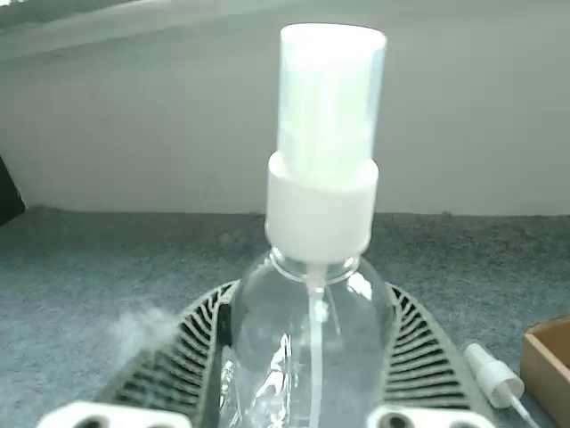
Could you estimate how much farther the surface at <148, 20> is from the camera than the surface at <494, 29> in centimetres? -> 7.8 centimetres.
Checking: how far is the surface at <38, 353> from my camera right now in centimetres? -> 37.0 centimetres.
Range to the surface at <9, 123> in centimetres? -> 63.6 centimetres.
